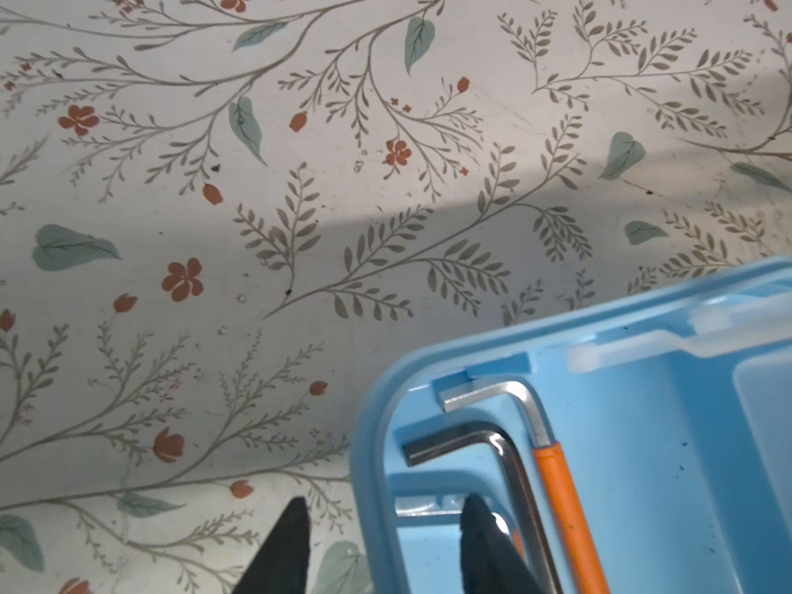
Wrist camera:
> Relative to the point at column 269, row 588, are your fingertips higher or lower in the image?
Higher
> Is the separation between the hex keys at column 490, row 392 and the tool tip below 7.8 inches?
Yep
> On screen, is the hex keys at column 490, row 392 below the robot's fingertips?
Nope
